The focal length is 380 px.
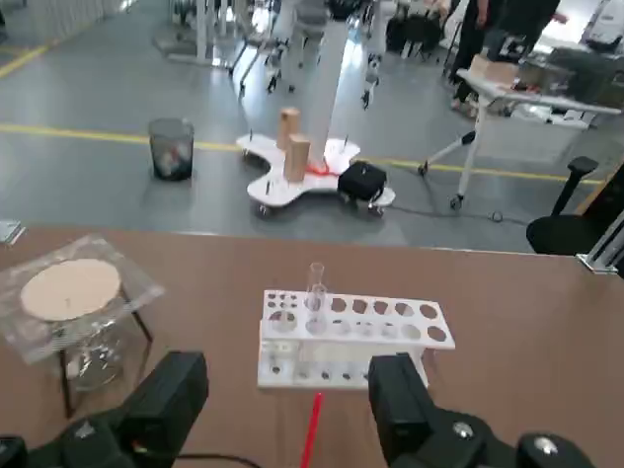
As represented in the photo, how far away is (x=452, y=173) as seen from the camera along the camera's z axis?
2926 millimetres

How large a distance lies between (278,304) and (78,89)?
335.4cm

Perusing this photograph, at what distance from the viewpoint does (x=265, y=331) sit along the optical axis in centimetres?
40.7

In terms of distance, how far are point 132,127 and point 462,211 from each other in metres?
2.285

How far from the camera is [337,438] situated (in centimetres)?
42.2

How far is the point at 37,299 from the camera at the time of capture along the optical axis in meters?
0.351

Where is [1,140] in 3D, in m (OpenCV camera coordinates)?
(-1.791, -0.539, 2.213)

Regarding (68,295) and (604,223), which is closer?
(68,295)

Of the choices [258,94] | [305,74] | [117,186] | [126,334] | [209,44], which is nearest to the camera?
[126,334]

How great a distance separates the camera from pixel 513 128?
2.321 metres

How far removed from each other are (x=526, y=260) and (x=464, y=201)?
6.269 feet

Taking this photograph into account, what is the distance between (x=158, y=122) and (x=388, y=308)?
2.050m

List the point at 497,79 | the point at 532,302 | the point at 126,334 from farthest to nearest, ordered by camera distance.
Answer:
the point at 497,79 → the point at 532,302 → the point at 126,334

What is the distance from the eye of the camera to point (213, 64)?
4.144 metres

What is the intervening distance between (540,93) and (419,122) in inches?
63.01

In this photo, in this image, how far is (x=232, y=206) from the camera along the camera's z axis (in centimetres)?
206.6

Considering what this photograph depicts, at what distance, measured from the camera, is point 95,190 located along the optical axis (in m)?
1.984

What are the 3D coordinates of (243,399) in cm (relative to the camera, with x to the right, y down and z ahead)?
(-8.0, 19.3, 44.1)

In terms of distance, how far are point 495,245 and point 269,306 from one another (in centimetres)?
208.0

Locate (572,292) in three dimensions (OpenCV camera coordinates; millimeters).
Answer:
(495, 112, 713)

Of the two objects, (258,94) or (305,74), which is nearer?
(258,94)

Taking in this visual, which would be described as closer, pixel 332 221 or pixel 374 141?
pixel 332 221

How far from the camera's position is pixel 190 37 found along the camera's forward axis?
16.262 ft
